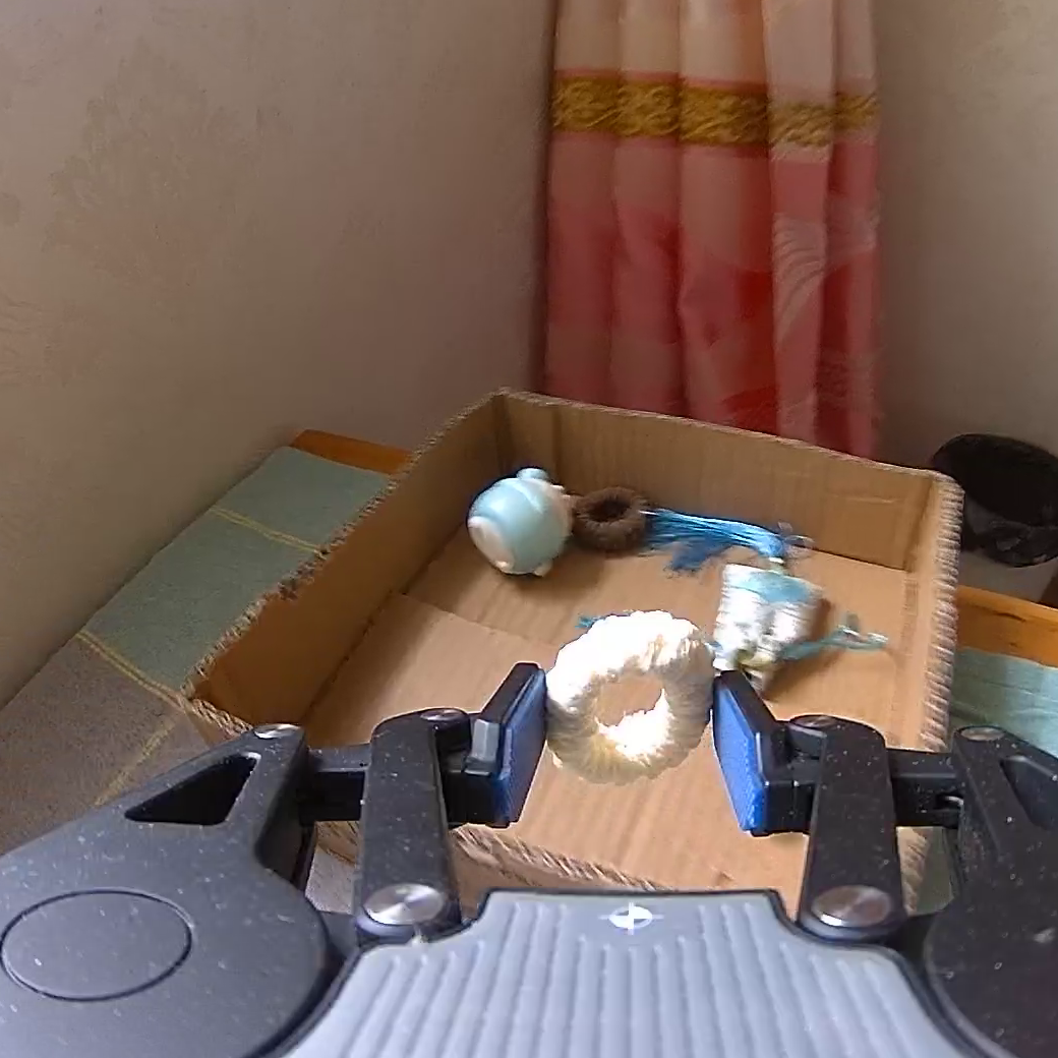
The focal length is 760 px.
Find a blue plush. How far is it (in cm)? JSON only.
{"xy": [518, 532], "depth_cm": 35.4}
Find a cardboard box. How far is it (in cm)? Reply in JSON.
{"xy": [945, 565], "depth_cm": 29.9}
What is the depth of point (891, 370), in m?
1.112
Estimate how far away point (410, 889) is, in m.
0.055
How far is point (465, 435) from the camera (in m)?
0.392
